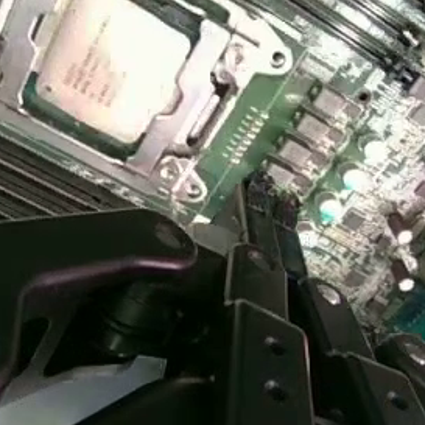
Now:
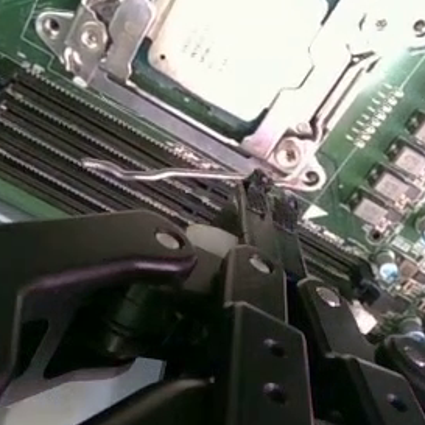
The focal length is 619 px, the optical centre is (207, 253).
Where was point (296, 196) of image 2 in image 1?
[183, 207]
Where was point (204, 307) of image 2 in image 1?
on the gripper
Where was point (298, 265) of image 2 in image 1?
on the gripper
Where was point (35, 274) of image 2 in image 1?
on the gripper
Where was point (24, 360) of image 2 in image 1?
on the gripper
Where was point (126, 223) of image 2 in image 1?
on the gripper
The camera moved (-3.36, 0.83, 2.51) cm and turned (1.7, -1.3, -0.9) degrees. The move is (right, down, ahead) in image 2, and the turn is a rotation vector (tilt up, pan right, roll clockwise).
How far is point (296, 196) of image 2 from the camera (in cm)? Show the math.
In image 1: (183, 207)
Lens distortion: small
Without the rotation = (183, 207) rotated by (-1.7, 1.3, 0.9) degrees = (198, 225)
Shift in x = 198 - 296 = -98 px
Pixels from centre = 198 - 207 = -9 px
Depth = (focal length · move right - pixels from centre · move ahead) / shift = (619 · (-3.36) - (-9) · 2.51) / (-98) = (-2079.84 - (-22.59)) / (-98) = -2057.25 / (-98) = 21.0 cm
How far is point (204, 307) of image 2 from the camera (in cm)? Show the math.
In image 1: it moves with the camera, so can't triangulate
Depth by eye ≈ 11.5 cm
